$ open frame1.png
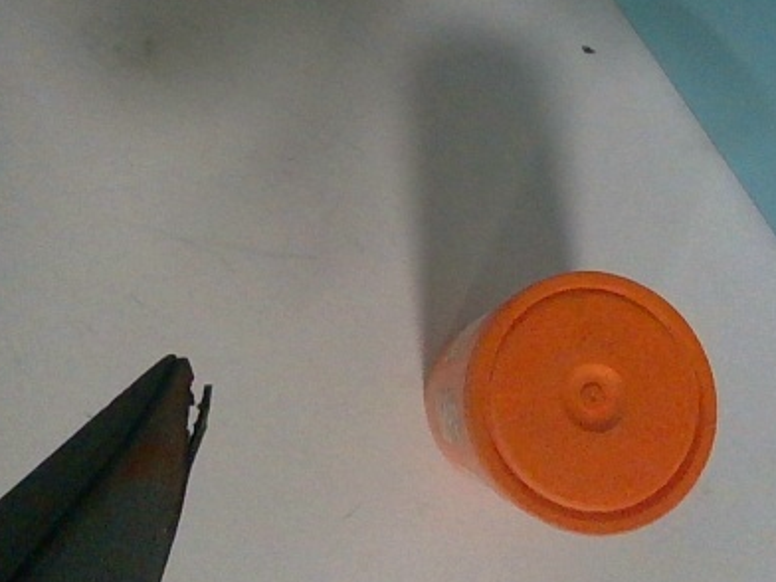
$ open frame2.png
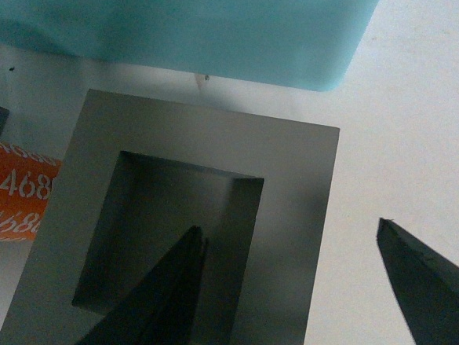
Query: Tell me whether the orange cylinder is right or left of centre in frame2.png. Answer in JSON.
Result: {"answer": "left"}
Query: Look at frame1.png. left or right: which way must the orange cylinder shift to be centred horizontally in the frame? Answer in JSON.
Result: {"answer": "left"}
